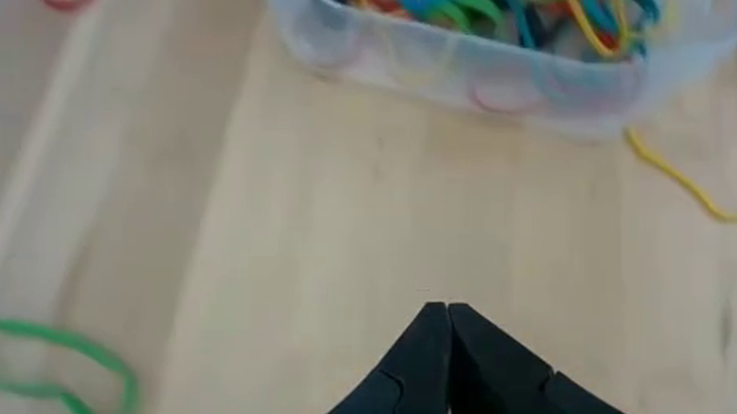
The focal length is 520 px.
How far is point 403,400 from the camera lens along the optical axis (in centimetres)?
6.4

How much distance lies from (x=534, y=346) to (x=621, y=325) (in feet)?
0.130

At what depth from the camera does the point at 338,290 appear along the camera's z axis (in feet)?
0.735

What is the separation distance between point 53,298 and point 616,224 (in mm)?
252

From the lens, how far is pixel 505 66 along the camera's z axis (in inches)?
8.45

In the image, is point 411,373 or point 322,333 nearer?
point 411,373

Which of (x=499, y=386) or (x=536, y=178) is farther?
(x=536, y=178)

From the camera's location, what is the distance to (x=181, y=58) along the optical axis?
266mm

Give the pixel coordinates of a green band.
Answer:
[43, 365]

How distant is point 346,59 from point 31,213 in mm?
161

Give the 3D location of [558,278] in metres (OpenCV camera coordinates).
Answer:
(0.084, 0.032, 0.225)

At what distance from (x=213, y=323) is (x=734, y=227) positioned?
0.785ft

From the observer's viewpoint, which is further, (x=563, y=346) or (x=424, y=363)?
(x=563, y=346)

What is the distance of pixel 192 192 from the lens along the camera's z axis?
241mm

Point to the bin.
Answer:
(346, 26)

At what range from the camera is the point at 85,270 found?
22.8cm

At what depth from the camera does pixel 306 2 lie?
21.5cm

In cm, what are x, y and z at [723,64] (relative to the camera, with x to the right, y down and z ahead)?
(18.3, -7.3, 26.4)

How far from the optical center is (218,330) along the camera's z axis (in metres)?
0.218
